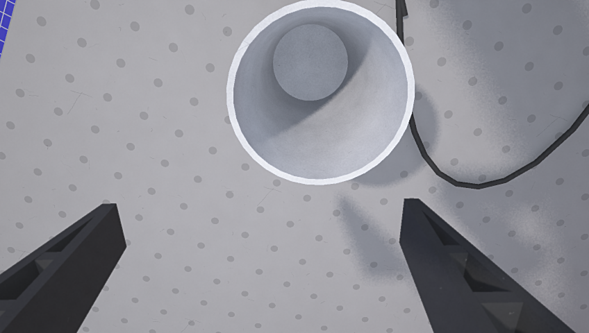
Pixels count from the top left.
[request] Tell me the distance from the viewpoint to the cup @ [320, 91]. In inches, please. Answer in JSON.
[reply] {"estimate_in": 11}
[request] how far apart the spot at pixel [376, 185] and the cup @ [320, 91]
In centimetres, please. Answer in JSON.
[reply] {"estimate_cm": 9}
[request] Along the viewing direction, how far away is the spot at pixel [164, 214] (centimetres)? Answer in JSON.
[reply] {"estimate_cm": 33}
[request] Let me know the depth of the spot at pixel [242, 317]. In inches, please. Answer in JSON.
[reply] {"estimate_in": 15}
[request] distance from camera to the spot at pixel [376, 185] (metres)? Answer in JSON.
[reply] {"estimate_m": 0.32}
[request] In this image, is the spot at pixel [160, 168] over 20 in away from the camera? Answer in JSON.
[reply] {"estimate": false}
